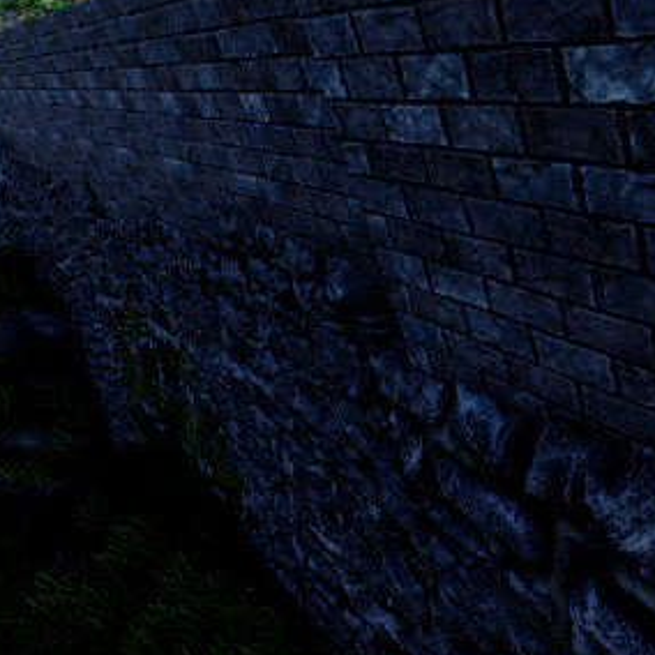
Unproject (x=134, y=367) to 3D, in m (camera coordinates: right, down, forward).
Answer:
(-2.56, 0.52, 10.96)

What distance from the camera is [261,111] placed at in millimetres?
4362

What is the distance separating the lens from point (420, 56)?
266 centimetres

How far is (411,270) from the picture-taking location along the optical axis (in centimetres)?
354

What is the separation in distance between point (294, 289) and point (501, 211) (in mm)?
2475

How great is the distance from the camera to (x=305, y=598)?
22.8 feet

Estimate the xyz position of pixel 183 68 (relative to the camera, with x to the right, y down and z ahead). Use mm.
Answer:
(-931, -1750, 5084)

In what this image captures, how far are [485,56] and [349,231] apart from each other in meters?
1.87

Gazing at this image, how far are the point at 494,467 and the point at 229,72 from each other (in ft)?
9.10

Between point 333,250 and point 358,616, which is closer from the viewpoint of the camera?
point 333,250

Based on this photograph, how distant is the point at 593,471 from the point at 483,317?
80cm

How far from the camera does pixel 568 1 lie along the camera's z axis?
1956 millimetres

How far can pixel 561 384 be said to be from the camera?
292 cm

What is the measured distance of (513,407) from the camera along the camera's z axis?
335 centimetres

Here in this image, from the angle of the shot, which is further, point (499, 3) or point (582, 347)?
point (582, 347)

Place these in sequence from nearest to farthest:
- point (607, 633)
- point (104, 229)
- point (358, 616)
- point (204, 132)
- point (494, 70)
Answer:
point (494, 70), point (607, 633), point (204, 132), point (358, 616), point (104, 229)

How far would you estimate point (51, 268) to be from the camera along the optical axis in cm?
1454

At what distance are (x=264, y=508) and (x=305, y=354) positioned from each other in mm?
2610

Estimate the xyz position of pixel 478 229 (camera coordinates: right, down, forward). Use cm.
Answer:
(61, -40, 289)

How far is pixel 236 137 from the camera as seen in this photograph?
4.89 m

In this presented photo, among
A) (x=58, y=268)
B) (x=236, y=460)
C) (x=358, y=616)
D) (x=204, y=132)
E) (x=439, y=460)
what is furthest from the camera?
(x=58, y=268)

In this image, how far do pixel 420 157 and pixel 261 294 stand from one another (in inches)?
111

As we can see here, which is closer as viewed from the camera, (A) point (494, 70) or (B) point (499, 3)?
(B) point (499, 3)
